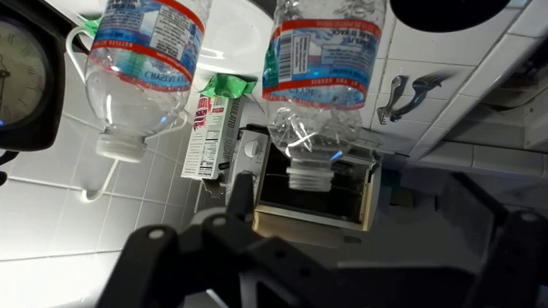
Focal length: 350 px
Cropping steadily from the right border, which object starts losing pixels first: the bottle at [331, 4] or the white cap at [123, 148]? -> the bottle
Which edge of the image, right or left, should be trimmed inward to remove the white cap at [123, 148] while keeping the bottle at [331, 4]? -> left
